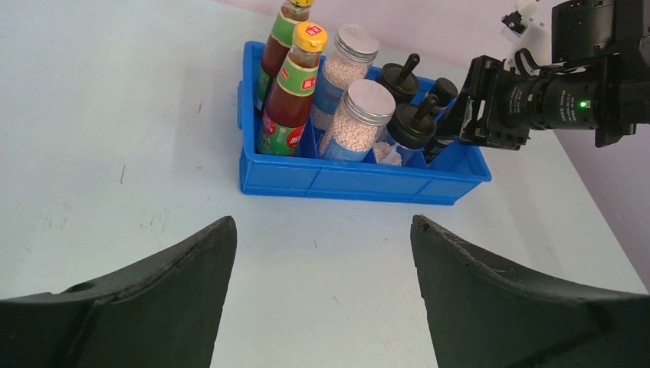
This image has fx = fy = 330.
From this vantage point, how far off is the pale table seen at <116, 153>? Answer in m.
0.386 m

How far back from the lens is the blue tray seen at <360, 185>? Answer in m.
0.433 m

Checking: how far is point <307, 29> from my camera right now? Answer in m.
0.310 m

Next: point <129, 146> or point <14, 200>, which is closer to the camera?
point <14, 200>

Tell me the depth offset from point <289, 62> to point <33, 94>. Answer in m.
0.061 m

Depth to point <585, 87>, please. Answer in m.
0.233 m

